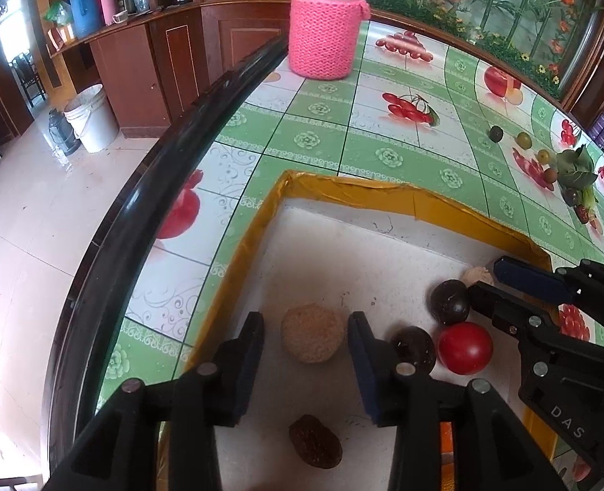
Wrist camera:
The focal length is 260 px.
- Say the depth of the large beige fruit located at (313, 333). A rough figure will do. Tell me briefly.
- It's roughly 11 cm from the lens.
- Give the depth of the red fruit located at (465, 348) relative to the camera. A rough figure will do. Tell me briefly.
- 10 cm, roughly.
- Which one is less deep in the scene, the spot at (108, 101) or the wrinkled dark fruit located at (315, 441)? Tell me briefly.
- The wrinkled dark fruit located at (315, 441).
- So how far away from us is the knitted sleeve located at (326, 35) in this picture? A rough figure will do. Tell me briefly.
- 20 cm, roughly.
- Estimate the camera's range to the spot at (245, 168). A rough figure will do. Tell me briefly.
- Close to 18 cm.
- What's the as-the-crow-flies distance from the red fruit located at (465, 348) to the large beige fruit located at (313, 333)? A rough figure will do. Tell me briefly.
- About 8 cm, straight-line.
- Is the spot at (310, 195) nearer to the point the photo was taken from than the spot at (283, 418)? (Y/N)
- N
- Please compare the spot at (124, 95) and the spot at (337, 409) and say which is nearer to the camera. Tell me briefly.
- The spot at (337, 409) is nearer.
